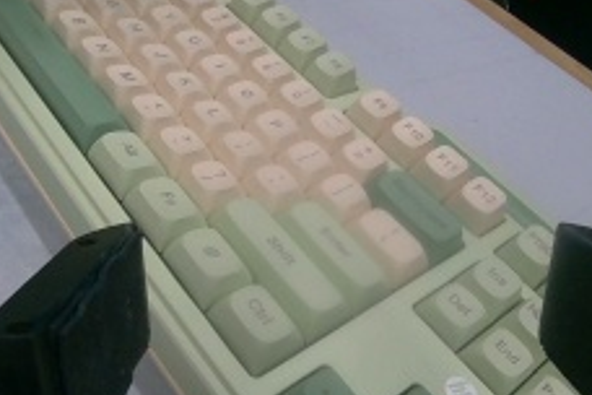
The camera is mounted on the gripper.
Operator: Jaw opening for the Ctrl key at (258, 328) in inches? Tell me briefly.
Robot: Width-wise, the Ctrl key at (258, 328) comes in at 0.7 inches.
